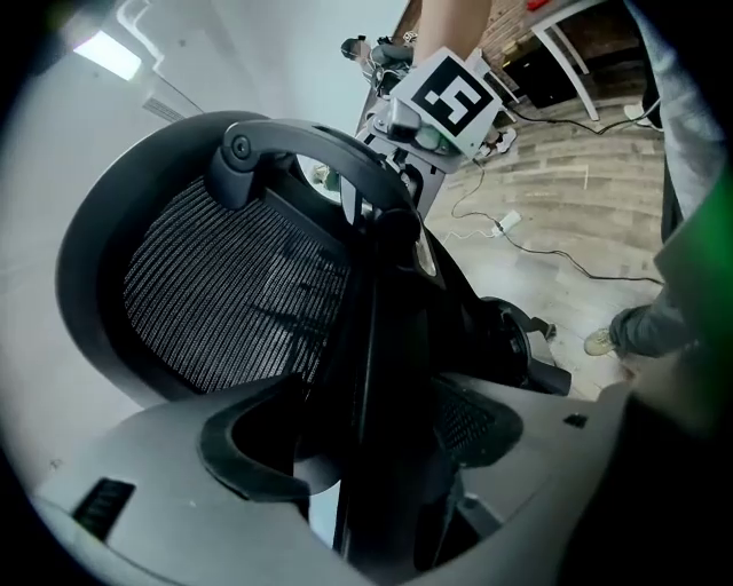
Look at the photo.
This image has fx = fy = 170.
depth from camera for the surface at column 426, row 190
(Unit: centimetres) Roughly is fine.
18
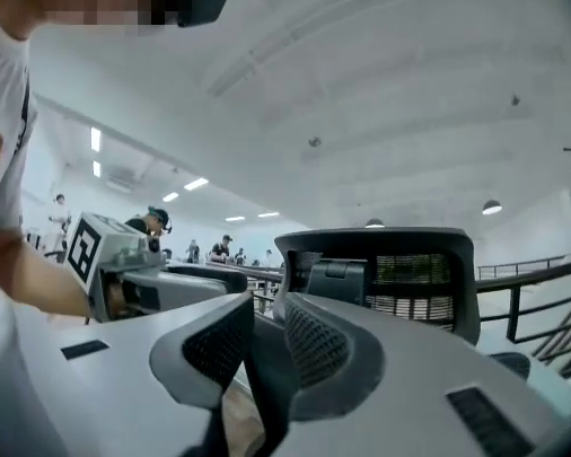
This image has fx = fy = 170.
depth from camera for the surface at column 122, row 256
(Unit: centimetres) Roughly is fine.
13
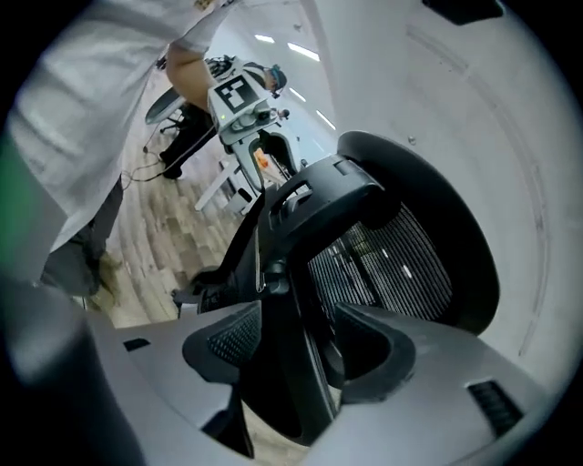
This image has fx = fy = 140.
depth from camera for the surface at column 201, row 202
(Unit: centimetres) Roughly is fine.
155
